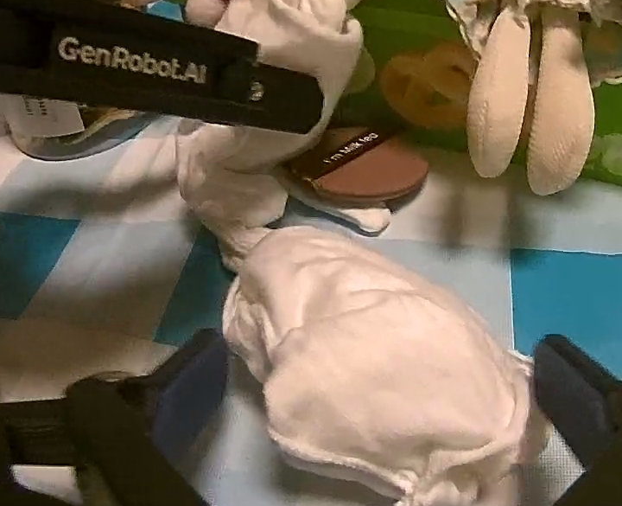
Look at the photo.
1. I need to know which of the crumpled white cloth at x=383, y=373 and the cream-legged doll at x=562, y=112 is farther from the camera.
The cream-legged doll
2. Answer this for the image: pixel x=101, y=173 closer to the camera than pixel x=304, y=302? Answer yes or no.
No
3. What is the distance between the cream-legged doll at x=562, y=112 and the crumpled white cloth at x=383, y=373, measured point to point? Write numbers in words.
Ninety-eight millimetres
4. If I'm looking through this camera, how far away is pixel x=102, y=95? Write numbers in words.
One hundred sixteen millimetres
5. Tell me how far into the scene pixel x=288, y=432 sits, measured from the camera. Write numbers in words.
One hundred twenty-nine millimetres
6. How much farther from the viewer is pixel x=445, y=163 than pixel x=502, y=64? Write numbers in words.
Seventy-one millimetres
